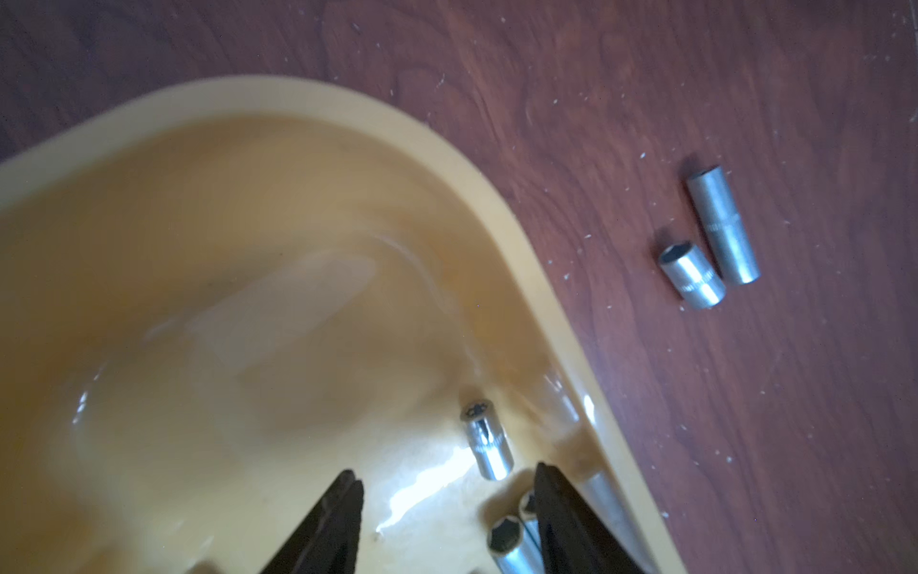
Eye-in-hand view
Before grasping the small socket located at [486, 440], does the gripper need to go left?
No

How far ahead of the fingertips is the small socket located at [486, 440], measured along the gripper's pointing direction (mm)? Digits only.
25

